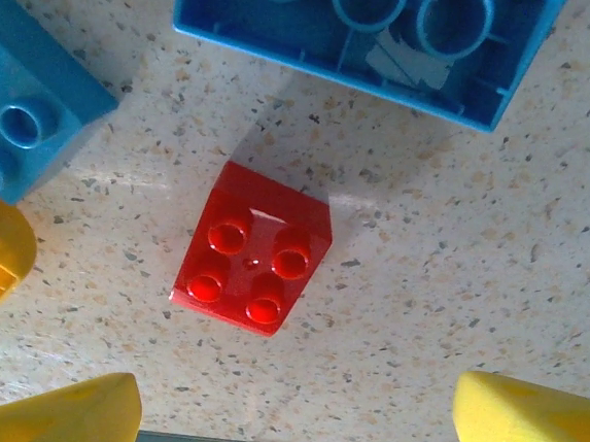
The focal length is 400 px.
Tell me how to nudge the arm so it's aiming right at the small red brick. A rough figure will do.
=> left: 11 millimeters, then up: 26 millimeters
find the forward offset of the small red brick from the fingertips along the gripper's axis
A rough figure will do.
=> around 22 millimeters
